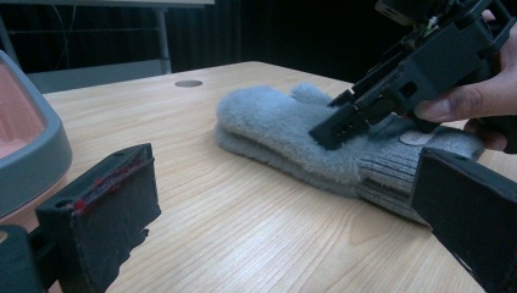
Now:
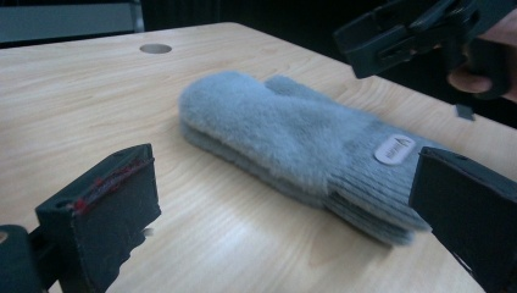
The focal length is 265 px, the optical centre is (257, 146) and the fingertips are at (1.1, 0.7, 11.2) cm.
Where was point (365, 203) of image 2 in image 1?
[396, 180]
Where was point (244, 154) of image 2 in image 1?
[279, 151]
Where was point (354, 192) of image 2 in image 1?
[384, 171]
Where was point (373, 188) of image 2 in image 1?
[402, 164]
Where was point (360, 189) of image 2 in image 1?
[390, 168]
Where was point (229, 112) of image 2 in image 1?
[267, 113]
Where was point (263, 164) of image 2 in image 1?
[298, 159]
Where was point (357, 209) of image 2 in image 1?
[391, 191]
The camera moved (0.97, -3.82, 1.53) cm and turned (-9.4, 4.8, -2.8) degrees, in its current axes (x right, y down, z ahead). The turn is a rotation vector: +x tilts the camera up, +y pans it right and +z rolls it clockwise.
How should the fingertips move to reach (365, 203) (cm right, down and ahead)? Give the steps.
Match in image 1: (396, 180)
Lens distortion: small
With the camera's turn undone = (396, 180) rotated by (9.4, -4.8, 2.8) degrees = (367, 142)
Disparity in y = 142 − 203 = -61 px
Pixels from centre = 142 − 146 = -4 px
Depth = (focal length × move down − pixels from centre × move ahead) ÷ disparity = (265 × (-3.82) − (-4) × 1.53) ÷ (-61) = (-1012.3 − (-6.12)) ÷ (-61) = -1006.18 ÷ (-61) = 16.5 cm
Right of the camera = (x − centre x) × depth ÷ focal length = (365 − 257) × 16.5 ÷ 265 = 6.7 cm
Down from the camera = (y − centre y) × depth ÷ focal length = (203 − 146) × 16.5 ÷ 265 = 3.5 cm
From the fingertips = (right, down, depth) − fingertips = (6.7, 3.5, 16.5) − (1.1, 0.7, 11.2) = (5.6, 2.8, 5.3) cm
Between the fingers? no
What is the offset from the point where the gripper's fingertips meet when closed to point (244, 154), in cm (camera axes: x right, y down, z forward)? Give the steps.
Match in image 1: (279, 151)
Lens distortion: small
With the camera's turn undone = (279, 151) rotated by (9.4, -4.8, 2.8) degrees = (258, 108)
Disparity in y = 108 − 154 = -46 px
Pixels from centre = 108 − 146 = -38 px
Depth = (focal length × move down − pixels from centre × move ahead) ÷ disparity = (265 × (-3.82) − (-38) × 1.53) ÷ (-46) = (-1012.3 − (-58.14)) ÷ (-46) = -954.16 ÷ (-46) = 20.7 cm
Right of the camera = (x − centre x) × depth ÷ focal length = (244 − 257) × 20.7 ÷ 265 = -1.0 cm
Down from the camera = (y − centre y) × depth ÷ focal length = (154 − 146) × 20.7 ÷ 265 = 0.6 cm
From the fingertips = (right, down, depth) − fingertips = (-1.0, 0.6, 20.7) − (1.1, 0.7, 11.2) = (-2.1, -0.1, 9.5) cm
Between the fingers? no
